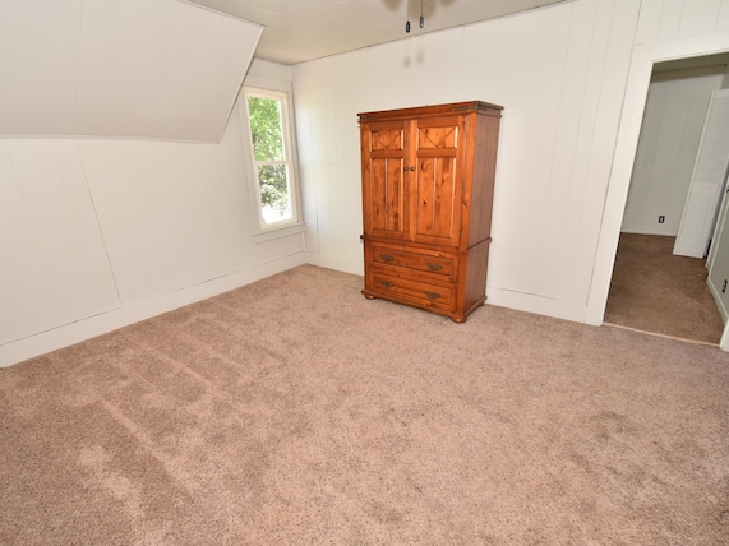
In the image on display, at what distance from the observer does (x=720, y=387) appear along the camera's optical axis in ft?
6.75

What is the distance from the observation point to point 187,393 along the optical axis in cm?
215

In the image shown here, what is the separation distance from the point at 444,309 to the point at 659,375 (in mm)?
1442

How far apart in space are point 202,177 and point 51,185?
3.76ft

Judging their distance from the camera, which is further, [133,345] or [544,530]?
[133,345]

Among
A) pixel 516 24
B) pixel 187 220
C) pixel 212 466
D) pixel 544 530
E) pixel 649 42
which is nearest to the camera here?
pixel 544 530

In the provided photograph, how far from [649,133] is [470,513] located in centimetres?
649

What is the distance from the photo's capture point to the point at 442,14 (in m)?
2.63

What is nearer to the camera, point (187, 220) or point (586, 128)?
point (586, 128)

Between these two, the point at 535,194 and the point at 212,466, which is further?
the point at 535,194

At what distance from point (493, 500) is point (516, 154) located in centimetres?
250

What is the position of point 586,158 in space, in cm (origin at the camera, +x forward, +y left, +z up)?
(261, -167, 86)

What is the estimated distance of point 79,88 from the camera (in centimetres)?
231

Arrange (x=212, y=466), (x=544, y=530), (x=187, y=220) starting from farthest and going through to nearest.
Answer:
(x=187, y=220) → (x=212, y=466) → (x=544, y=530)

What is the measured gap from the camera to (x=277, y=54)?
353 centimetres

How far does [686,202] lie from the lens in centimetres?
450

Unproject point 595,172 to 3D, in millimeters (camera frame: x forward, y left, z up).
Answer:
(2603, -1731, 751)

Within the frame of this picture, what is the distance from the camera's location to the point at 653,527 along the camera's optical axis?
4.29 ft

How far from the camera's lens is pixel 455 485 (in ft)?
4.93

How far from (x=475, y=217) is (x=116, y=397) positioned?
2761mm

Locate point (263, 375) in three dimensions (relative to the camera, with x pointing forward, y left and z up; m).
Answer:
(2.30, 0.66, -0.67)

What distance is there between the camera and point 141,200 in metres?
3.01

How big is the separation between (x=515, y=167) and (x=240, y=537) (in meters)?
3.01
